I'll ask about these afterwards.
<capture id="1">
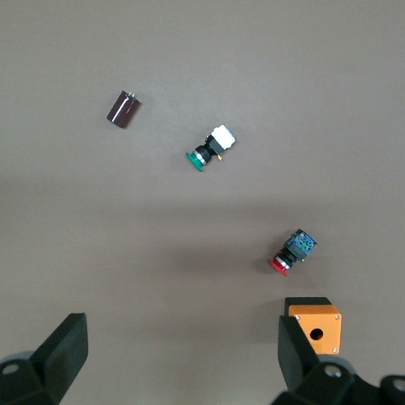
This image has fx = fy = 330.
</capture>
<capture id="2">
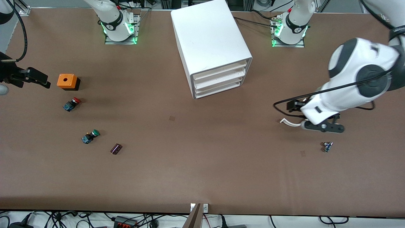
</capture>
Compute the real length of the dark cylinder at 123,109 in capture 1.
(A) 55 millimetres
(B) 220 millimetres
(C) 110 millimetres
A

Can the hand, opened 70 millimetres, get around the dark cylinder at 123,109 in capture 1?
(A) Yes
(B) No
A

